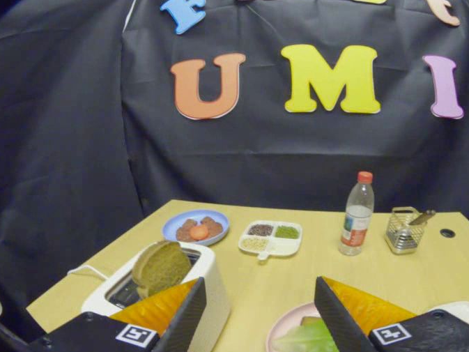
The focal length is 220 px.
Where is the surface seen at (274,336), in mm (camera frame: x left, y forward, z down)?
(-50, 253, 284)

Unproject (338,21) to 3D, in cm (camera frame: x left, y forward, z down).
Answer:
(-36.7, 59.0, -69.9)

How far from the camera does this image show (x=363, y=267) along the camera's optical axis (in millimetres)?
398

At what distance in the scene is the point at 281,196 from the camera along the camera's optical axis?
853mm

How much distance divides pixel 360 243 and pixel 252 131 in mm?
585

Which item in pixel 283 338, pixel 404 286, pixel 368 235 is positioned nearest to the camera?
pixel 283 338

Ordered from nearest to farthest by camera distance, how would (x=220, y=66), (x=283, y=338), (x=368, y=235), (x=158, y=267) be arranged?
(x=158, y=267) → (x=283, y=338) → (x=368, y=235) → (x=220, y=66)

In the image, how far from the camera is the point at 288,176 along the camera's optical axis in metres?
0.82

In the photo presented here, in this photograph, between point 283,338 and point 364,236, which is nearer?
point 283,338

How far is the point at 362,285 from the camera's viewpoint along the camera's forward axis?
1.130 feet

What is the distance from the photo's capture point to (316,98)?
2.406 feet

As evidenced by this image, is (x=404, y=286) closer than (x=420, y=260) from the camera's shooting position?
Yes

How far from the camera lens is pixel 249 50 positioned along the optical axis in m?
0.75

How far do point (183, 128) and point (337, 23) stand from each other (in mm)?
798

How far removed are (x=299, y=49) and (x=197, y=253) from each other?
0.82 metres

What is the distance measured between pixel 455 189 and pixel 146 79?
145.5cm

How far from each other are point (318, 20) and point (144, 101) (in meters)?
0.80

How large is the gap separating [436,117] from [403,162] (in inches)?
10.34

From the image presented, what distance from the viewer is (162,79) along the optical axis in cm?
86.1

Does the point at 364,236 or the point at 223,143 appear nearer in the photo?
the point at 364,236

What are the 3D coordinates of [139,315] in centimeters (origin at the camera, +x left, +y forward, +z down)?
(5.5, 8.9, 8.3)

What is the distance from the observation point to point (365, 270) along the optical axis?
0.39 metres

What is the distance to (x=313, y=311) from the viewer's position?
291 millimetres
